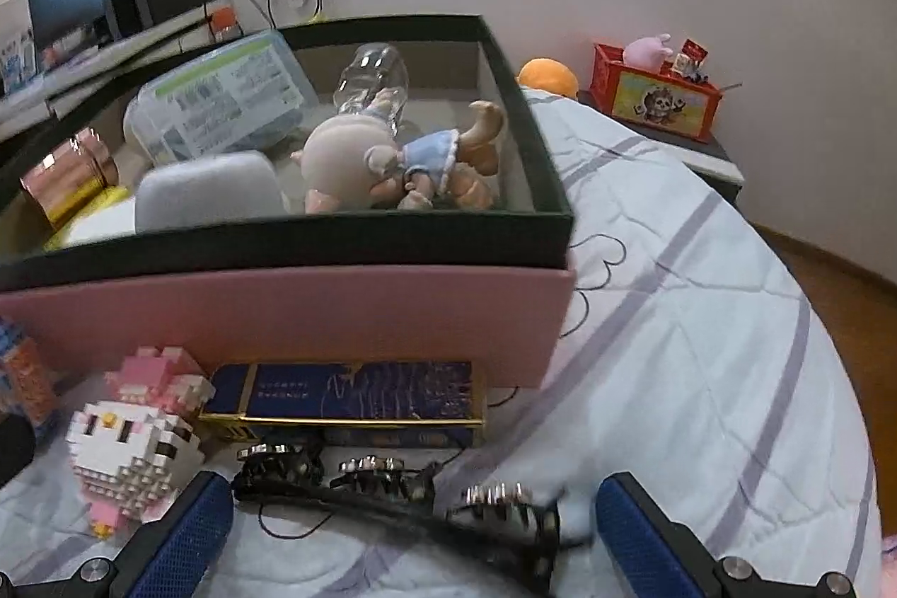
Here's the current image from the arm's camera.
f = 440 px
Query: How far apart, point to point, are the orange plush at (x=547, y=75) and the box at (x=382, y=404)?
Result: 99.5 cm.
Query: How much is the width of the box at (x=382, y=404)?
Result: 2.2 cm.
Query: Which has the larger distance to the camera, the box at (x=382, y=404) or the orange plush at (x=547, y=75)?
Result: The orange plush.
